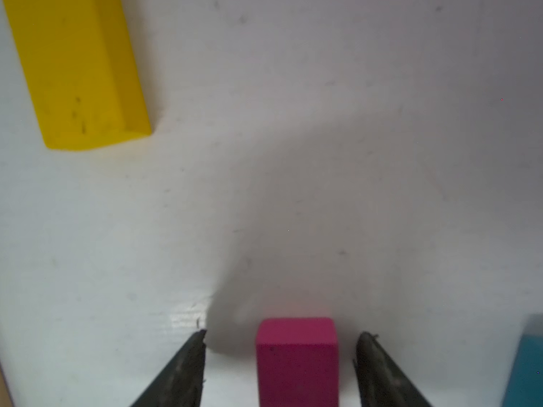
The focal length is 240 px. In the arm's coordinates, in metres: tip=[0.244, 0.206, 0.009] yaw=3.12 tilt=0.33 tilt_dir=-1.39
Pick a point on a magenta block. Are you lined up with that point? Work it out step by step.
Magenta block: at (296, 367)
Spot straight below the gripper: (286, 348)
Gap right in the image ≈ 0.004 m
Gap up in the image ≈ 0.003 m
Image right, in the arm's axes = (cos(yaw), sin(yaw)) = (cos(3.12), sin(3.12)) = (-1.000, 0.022)
Image up, in the arm's axes = (-sin(yaw), cos(yaw)) = (-0.022, -1.000)
Move = gap right · image right + gap up · image up = 0.004 · (-1.000, 0.022) + 0.003 · (-0.022, -1.000) = (-0.004, -0.003) m
Target = tip + move = (0.244, 0.206) + (-0.004, -0.003) = (0.240, 0.203) m
Distance to move = √((-0.004)² + (-0.003)²) = 0.005 m
Lined up (within 0.02 m)? 0.005 < 0.02, so yes
